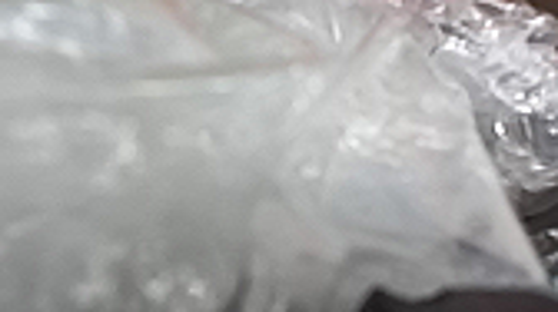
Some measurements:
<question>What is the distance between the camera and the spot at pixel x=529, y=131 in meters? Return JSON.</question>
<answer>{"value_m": 0.127}</answer>
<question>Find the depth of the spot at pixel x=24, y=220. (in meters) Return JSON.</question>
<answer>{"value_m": 0.087}</answer>
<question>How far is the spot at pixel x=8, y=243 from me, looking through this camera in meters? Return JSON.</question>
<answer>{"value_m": 0.084}</answer>
